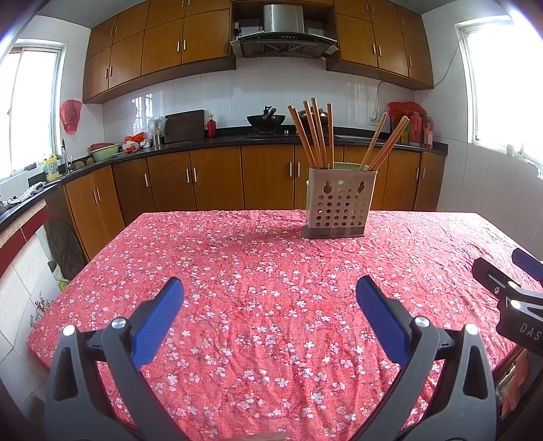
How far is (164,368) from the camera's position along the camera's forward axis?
159 mm

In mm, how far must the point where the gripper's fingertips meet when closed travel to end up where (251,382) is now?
126

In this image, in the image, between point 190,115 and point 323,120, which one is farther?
point 190,115

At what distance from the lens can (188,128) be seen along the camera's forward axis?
1.735m

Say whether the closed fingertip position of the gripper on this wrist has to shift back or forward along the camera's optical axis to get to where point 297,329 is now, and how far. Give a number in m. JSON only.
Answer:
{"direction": "forward", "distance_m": 0.089}

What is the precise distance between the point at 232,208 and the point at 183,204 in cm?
40.2

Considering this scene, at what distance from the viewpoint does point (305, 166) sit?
4.820 feet

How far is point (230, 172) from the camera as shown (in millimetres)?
1455

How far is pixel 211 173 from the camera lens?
1450 millimetres

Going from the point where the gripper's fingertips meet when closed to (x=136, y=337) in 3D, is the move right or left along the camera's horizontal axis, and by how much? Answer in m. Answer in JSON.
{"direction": "left", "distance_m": 0.051}

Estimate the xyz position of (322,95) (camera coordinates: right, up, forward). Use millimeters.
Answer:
(506, 1233, 1725)

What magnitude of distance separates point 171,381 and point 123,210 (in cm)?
186.5

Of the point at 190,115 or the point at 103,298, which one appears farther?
the point at 190,115

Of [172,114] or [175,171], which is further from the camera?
[172,114]

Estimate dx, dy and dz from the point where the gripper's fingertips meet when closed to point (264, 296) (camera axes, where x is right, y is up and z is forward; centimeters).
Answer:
(-0.8, -6.8, 14.2)

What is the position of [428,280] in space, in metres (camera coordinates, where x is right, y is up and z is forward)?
(0.268, -0.100, 0.269)

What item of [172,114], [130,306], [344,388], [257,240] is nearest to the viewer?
[344,388]

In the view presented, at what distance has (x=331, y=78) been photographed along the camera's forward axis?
1646mm

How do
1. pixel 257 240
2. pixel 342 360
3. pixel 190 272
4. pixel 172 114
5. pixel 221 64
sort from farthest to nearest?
1. pixel 172 114
2. pixel 221 64
3. pixel 257 240
4. pixel 190 272
5. pixel 342 360

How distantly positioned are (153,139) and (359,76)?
2.186 meters

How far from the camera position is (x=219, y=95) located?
1688 mm

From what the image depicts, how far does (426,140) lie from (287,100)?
4.620ft

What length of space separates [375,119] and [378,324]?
2.335 m

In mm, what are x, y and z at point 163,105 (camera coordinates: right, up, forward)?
(-1088, 1174, 1674)

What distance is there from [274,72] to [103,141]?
2.043 m

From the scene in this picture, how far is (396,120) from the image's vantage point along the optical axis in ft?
5.590

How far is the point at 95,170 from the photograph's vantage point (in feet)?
3.749
